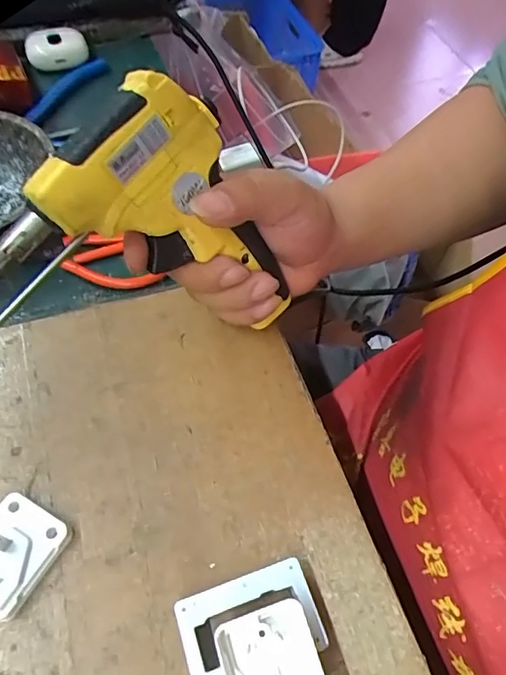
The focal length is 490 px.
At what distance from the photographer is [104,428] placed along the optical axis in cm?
27.8

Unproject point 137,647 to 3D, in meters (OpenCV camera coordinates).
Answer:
(-0.053, 0.142, 0.224)

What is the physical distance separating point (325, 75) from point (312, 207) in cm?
161.0

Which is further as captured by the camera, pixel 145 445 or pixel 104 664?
pixel 145 445

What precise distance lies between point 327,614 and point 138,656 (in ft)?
0.294

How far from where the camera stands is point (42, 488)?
0.846ft

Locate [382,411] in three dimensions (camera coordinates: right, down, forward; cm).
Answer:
(9.7, 5.6, 36.8)

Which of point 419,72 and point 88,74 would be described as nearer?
point 88,74

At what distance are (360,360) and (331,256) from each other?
17.0cm

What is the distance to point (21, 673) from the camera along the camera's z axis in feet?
0.708

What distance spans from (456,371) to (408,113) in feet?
6.480

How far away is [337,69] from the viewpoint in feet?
5.603

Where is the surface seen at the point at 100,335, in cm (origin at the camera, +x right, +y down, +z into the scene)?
(-9.6, -0.1, 30.9)

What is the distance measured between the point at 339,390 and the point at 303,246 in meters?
0.164

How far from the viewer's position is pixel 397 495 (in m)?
0.304

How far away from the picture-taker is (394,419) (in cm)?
33.8

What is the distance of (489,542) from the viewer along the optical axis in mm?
229

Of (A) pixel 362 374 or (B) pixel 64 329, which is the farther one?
(A) pixel 362 374

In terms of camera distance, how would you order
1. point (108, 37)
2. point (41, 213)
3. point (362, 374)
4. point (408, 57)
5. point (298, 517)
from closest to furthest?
point (41, 213), point (298, 517), point (362, 374), point (108, 37), point (408, 57)

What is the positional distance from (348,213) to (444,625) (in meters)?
0.240

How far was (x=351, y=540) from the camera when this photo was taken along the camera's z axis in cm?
25.4

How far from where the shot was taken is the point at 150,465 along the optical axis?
0.268m

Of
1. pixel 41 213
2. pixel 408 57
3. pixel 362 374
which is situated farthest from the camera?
pixel 408 57
